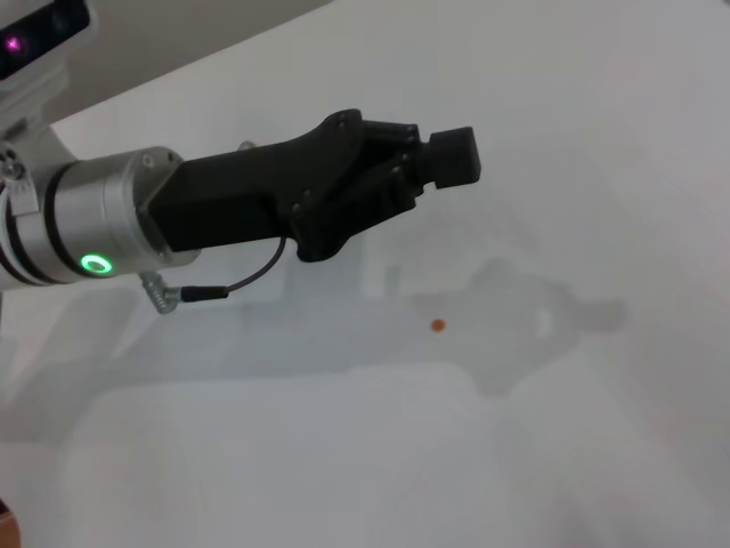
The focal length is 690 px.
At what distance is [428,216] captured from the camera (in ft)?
1.692

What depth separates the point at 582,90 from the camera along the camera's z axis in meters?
0.554

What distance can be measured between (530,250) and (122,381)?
11.87 inches

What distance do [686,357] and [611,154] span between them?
0.172 metres

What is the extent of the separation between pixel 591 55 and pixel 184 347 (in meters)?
0.403

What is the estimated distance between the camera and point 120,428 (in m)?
0.471

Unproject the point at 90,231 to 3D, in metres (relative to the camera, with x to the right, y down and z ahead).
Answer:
(-0.127, -0.020, 0.313)

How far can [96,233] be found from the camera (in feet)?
1.025

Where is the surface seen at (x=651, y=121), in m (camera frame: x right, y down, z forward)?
(0.206, -0.114, 0.515)

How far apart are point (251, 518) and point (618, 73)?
1.415 ft

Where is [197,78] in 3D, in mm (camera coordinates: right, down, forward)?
(-181, -205, 723)

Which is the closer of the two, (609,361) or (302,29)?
(609,361)

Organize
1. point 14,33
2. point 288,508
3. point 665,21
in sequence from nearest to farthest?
1. point 14,33
2. point 288,508
3. point 665,21

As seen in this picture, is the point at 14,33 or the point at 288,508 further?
the point at 288,508

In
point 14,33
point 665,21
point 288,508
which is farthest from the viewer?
point 665,21

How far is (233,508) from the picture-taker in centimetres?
41.4

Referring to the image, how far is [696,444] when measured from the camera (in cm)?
36.8

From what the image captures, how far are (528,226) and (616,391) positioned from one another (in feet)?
0.449

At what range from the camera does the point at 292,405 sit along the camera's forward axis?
1.463 ft

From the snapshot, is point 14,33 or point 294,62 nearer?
point 14,33

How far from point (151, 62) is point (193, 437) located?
0.612 meters

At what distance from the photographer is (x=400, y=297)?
0.476m

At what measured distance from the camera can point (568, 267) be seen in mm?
455
